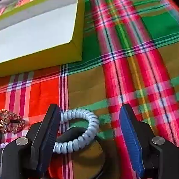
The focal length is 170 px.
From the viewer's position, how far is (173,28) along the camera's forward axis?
0.182 metres

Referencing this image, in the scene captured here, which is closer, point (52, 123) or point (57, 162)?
point (52, 123)

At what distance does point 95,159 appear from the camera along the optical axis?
0.477ft

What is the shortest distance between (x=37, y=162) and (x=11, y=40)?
0.906 feet

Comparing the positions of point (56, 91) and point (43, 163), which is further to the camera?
point (56, 91)

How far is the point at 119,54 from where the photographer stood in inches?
7.53

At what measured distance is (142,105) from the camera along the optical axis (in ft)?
0.509

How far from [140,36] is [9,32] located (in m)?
0.259

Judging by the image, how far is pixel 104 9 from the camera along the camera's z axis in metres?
0.243

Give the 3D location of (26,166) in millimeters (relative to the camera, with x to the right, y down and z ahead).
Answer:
(-28, 36, 68)

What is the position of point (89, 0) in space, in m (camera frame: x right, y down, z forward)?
(-0.001, -0.157, 0.271)

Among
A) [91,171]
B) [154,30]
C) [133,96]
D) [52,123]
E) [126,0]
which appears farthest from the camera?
[126,0]

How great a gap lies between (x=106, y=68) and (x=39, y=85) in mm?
86

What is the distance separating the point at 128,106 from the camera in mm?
115

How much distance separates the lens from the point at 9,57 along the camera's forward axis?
259 mm

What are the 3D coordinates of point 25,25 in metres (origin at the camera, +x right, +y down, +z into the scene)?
(-0.126, -0.122, 0.297)

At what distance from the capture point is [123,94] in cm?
16.7

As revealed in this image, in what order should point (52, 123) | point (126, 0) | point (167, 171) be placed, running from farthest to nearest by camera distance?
point (126, 0)
point (52, 123)
point (167, 171)

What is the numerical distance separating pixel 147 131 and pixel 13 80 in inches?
7.98

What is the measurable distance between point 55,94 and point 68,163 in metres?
0.080

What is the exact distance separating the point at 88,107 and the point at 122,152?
5.8 cm

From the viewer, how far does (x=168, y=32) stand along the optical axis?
0.182 meters

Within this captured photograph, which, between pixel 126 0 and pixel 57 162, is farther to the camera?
pixel 126 0
